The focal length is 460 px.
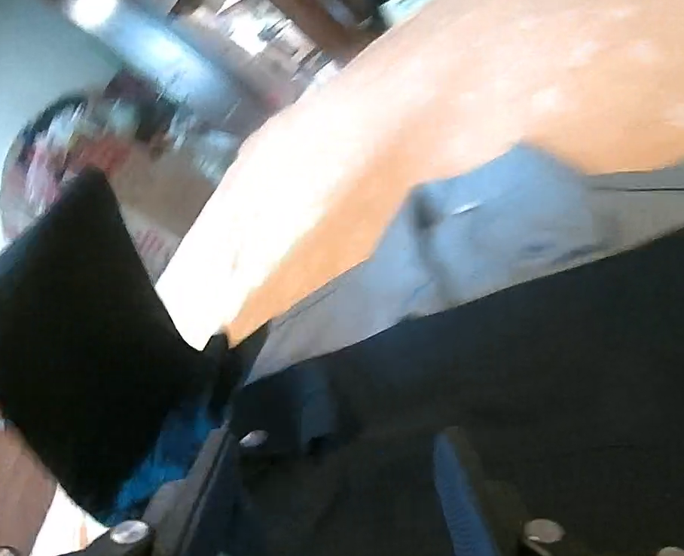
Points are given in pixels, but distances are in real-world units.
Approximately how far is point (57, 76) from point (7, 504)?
6.221 feet

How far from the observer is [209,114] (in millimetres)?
2132

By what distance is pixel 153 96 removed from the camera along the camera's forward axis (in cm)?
197.4

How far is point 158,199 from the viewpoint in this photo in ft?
5.493

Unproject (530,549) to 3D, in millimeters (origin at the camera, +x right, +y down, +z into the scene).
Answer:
(32, 45, 63)

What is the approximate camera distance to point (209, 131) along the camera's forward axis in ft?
6.712

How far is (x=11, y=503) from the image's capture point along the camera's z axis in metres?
1.025

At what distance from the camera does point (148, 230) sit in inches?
61.38

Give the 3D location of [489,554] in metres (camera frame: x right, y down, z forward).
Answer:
(0.026, 0.047, 0.066)

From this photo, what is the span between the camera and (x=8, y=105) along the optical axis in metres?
1.637

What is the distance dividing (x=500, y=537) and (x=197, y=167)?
6.556ft

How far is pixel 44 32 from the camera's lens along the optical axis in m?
1.763

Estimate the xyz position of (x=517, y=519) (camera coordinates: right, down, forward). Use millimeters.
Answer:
(33, 43, 72)

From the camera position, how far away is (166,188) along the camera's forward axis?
1721mm
